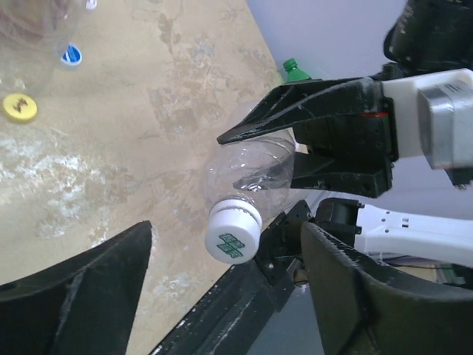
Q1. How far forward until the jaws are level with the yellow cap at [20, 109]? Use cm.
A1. 17.5 centimeters

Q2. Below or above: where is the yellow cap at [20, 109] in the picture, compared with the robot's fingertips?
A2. above

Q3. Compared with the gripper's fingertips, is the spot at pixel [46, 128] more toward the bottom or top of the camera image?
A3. top

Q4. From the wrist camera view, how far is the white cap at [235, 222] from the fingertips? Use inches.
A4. 0.3 inches

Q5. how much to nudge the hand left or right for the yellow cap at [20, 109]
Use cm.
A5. 22.2 centimeters left

